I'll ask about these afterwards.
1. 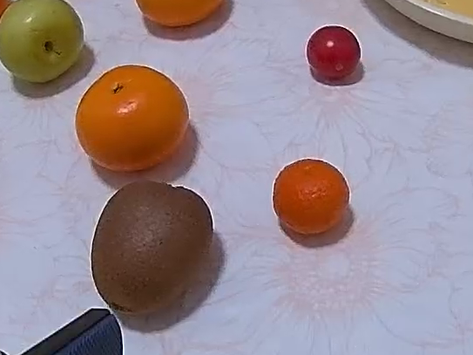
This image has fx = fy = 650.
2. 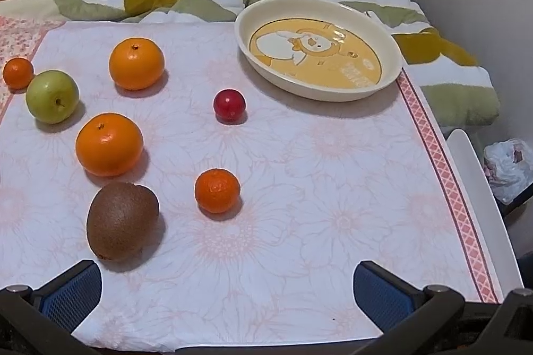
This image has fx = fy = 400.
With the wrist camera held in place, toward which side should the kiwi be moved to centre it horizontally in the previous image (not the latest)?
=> Right
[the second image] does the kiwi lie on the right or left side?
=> Left
